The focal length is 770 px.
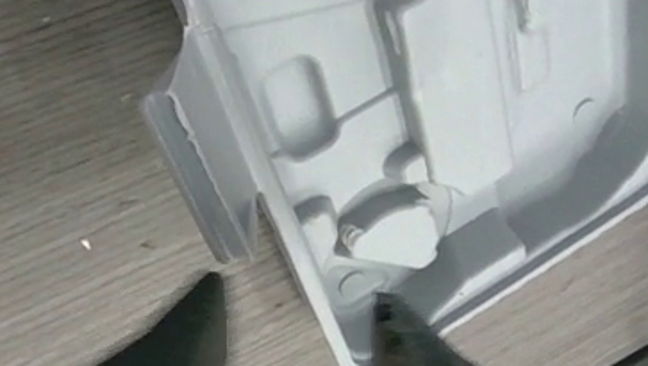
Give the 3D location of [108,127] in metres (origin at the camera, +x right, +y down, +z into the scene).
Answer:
(-0.046, -0.012, 0.164)

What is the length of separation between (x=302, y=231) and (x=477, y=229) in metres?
0.064

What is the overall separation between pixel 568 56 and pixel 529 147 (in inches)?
1.08

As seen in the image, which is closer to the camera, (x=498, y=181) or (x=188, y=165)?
(x=188, y=165)

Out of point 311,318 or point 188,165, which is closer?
point 188,165

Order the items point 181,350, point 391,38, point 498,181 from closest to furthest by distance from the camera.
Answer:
point 181,350
point 391,38
point 498,181

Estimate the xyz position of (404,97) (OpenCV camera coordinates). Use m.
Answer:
(0.019, -0.020, 0.183)

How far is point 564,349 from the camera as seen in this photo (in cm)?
31.0

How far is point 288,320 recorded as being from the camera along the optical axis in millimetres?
222

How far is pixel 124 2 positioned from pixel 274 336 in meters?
0.110

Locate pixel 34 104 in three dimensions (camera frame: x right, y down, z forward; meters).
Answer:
(-0.058, -0.016, 0.153)

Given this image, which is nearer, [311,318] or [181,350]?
[181,350]

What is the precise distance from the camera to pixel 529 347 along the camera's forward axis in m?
0.294

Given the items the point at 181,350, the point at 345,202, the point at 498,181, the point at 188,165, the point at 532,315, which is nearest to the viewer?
the point at 181,350

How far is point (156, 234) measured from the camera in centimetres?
18.4

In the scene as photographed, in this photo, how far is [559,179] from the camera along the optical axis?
23.2 centimetres

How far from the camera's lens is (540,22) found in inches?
7.53

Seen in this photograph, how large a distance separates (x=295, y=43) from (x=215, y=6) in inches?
0.82

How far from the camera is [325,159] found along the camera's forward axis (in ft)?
0.602

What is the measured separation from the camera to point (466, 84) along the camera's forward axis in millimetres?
184

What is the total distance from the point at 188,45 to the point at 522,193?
126 mm

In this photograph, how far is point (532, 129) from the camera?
215mm

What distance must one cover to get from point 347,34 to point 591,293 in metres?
0.179
